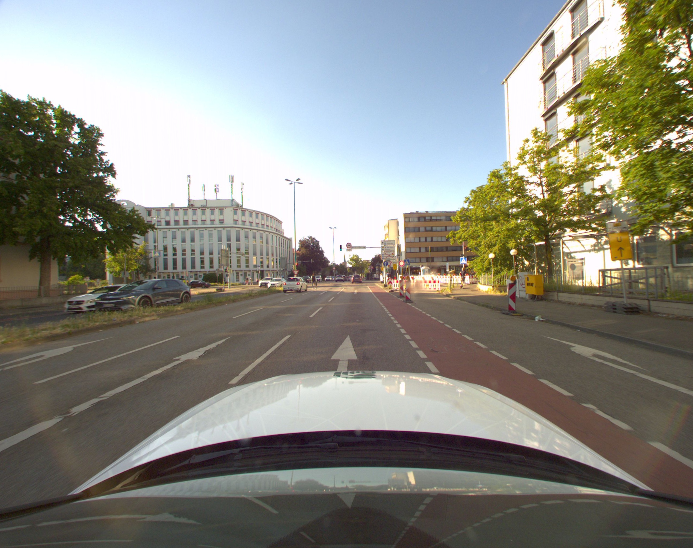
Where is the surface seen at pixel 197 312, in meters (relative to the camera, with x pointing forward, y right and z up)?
(11.80, -7.00, -1.80)

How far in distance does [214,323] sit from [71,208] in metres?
23.0

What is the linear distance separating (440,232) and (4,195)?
7323 centimetres

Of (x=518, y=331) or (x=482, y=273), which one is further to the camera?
(x=482, y=273)

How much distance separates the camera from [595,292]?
37.6 ft

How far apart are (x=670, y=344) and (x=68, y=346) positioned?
13.3 meters

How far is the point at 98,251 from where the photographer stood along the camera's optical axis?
22.6 metres

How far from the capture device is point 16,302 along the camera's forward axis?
56.7ft

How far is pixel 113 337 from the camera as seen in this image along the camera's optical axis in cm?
703

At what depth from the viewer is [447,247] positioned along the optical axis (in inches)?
2858

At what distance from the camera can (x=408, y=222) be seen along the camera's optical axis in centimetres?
7212

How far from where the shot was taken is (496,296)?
49.7 feet

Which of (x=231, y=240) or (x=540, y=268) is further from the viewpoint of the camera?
(x=231, y=240)

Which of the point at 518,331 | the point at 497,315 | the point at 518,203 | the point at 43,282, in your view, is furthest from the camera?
the point at 43,282

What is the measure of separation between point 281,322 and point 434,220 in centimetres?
7669

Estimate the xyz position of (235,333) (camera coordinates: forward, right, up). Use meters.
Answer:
(7.13, -3.19, -1.65)

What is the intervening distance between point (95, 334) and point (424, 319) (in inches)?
392

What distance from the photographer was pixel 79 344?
6279 mm

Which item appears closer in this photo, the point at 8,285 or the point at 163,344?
the point at 163,344

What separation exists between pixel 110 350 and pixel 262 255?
248 feet

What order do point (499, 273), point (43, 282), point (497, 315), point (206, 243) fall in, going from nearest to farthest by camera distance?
1. point (497, 315)
2. point (499, 273)
3. point (43, 282)
4. point (206, 243)

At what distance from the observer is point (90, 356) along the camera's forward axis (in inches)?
210

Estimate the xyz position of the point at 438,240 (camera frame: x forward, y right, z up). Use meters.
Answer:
(72.25, 24.13, 8.68)
